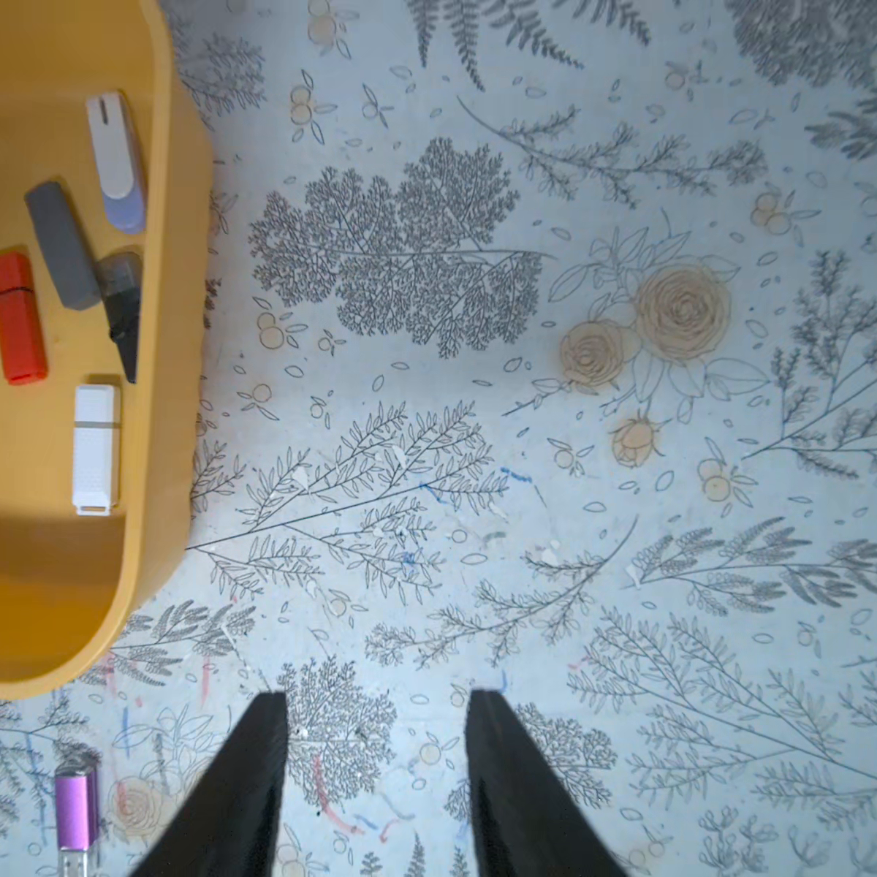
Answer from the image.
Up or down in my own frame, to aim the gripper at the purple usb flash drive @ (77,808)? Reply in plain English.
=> For pointing at the purple usb flash drive @ (77,808), the required vertical shift in the gripper frame is down.
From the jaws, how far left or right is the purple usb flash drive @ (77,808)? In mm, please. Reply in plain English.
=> The TCP must translate sideways to align with the purple usb flash drive @ (77,808), by 138 mm left.
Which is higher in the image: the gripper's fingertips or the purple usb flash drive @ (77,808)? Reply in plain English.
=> In the image, the gripper's fingertips appear higher than the purple usb flash drive @ (77,808).
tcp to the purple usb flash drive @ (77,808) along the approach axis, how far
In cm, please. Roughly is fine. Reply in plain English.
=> To be level with the purple usb flash drive @ (77,808), the gripper must still advance 7 cm.
